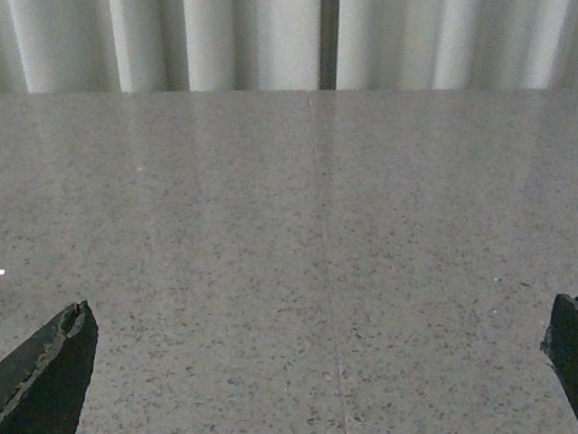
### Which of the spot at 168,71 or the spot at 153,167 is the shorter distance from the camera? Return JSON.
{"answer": "spot at 153,167"}

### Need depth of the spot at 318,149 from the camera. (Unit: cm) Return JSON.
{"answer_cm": 52.7}

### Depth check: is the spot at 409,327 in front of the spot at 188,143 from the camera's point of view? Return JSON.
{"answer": true}

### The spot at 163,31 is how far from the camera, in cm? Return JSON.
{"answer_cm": 66.0}

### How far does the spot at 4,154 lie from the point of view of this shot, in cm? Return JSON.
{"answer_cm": 50.8}

